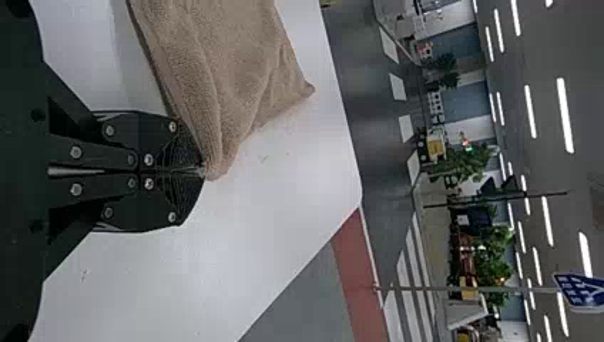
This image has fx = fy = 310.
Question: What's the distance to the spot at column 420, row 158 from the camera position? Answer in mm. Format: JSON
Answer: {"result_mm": 8600}

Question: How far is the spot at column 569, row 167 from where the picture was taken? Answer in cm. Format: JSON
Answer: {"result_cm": 530}

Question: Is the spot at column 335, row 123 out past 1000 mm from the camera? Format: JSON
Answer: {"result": false}

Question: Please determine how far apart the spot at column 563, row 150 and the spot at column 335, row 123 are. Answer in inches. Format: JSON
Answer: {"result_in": 263}

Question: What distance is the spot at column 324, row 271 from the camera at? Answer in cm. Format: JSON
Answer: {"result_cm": 220}

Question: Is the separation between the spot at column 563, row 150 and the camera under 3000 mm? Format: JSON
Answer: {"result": false}

